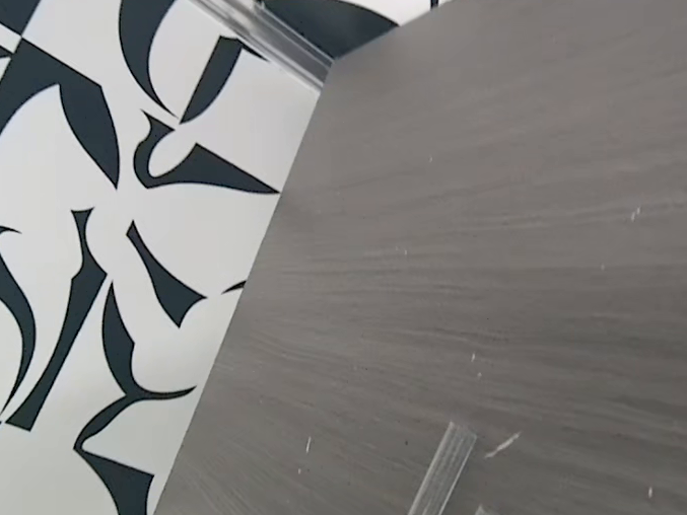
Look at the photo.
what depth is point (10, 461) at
26.7 in
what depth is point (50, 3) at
27.7 in
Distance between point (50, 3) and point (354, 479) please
21.6 in
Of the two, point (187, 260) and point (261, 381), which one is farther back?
point (187, 260)
